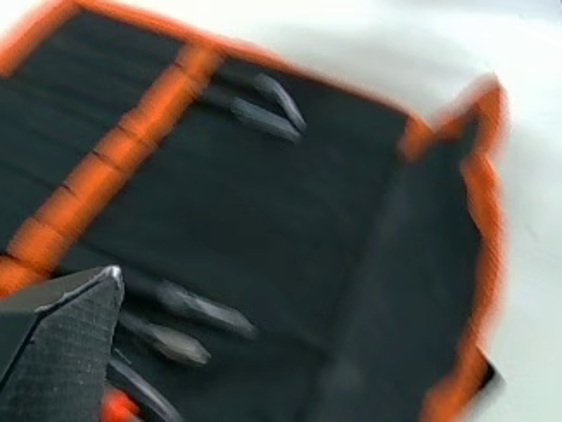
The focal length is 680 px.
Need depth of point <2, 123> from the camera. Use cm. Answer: 22.7cm
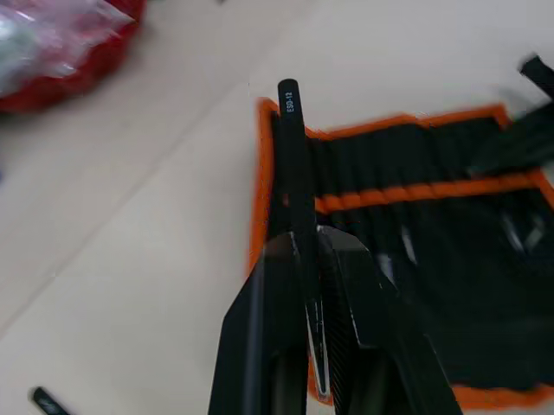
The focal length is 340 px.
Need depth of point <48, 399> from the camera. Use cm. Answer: 20.2cm
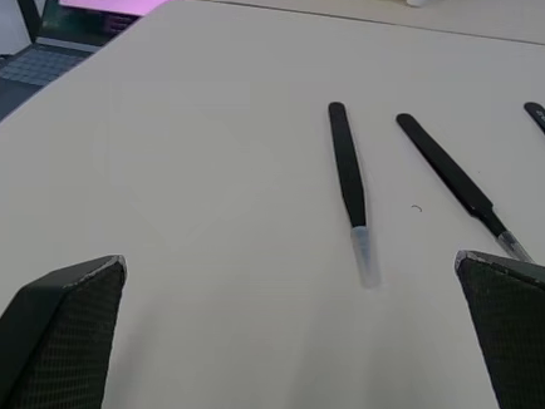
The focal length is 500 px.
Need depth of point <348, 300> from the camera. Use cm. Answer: 15.9cm
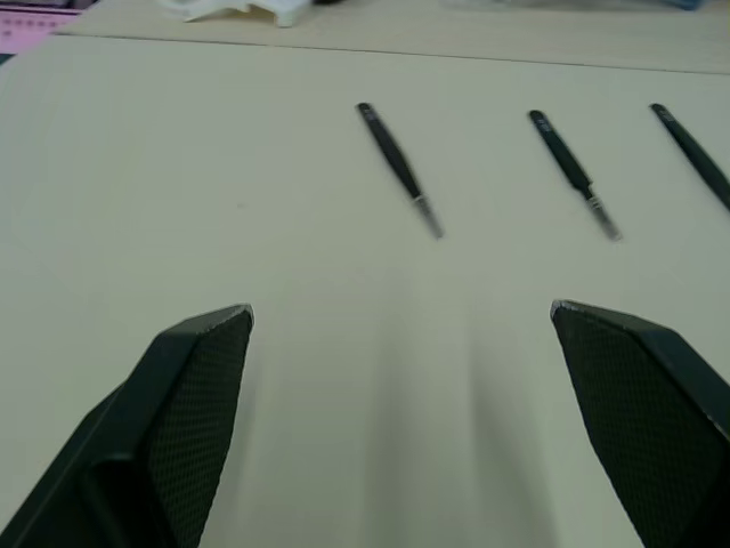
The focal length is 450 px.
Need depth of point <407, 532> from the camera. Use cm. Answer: 11.4cm
